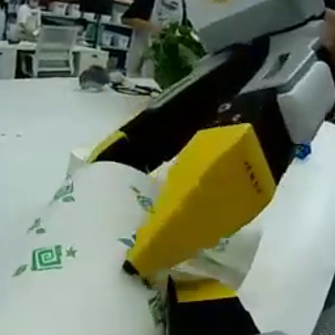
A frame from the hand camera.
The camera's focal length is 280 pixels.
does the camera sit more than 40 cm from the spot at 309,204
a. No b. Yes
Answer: b
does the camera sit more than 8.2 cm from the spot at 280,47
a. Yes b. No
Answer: a
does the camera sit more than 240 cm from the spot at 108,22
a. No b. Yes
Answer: b
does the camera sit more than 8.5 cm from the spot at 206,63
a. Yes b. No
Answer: a
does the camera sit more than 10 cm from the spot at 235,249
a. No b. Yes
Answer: b
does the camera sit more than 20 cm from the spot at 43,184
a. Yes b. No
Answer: a
